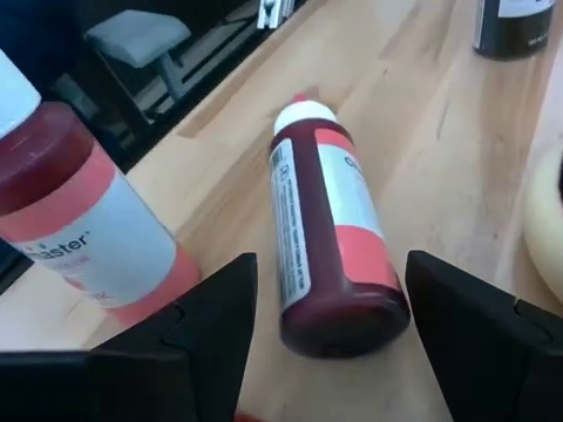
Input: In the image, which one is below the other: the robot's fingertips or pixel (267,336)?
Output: pixel (267,336)
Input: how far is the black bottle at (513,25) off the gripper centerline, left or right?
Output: 8.5 cm to the right
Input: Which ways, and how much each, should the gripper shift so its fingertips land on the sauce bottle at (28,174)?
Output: 7.3 cm to the left, 3.3 cm up, 1.4 cm back
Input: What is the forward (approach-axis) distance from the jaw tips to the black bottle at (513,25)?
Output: 9.7 cm
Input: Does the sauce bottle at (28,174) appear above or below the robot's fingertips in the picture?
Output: above
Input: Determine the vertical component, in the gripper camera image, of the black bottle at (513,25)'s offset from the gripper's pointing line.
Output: 7.4 cm up
